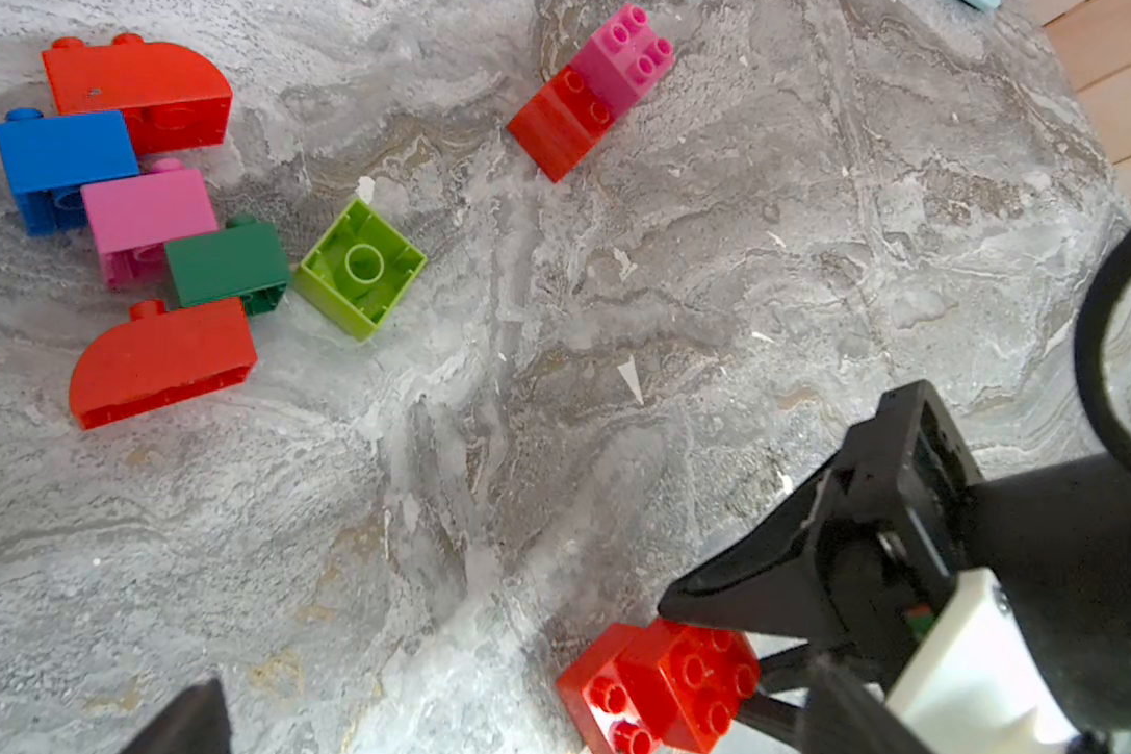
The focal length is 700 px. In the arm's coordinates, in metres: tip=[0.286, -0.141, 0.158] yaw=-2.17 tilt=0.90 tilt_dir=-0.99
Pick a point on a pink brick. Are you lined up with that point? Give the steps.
Pink brick: pixel (151, 209)
Spot straight below the gripper: (316, 634)
Gap right in the image ≈ -0.062 m
Gap up in the image ≈ 0.107 m
Image right, in the arm's axes = (cos(yaw), sin(yaw)) = (cos(-2.17), sin(-2.17)) = (-0.564, -0.826)
Image up, in the arm's axes = (-sin(yaw), cos(yaw)) = (0.826, -0.564)
Move = gap right × image right + gap up × image up = -0.062 × (-0.564, -0.826) + 0.107 × (0.826, -0.564) = (0.123, -0.009) m
New position = tip + move = (0.286, -0.141) + (0.123, -0.009) = (0.409, -0.150) m
Length of the move = √(0.123² + (-0.009)²) = 0.123 m
Lined up (within 0.02 m)? 0.123 ≥ 0.02, so no
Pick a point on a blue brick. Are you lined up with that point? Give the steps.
Blue brick: pixel (60, 153)
Spot straight below the gripper: (316, 634)
Gap right in the image ≈ -0.086 m
Gap up in the image ≈ 0.117 m
Image right, in the arm's axes = (cos(yaw), sin(yaw)) = (cos(-2.17), sin(-2.17)) = (-0.564, -0.826)
Image up, in the arm's axes = (-sin(yaw), cos(yaw)) = (0.826, -0.564)
Move = gap right × image right + gap up × image up = -0.086 × (-0.564, -0.826) + 0.117 × (0.826, -0.564) = (0.145, 0.005) m
New position = tip + move = (0.286, -0.141) + (0.145, 0.005) = (0.431, -0.136) m
Length of the move = √(0.145² + 0.005²) = 0.145 m
Lined up (within 0.02 m)? 0.145 ≥ 0.02, so no
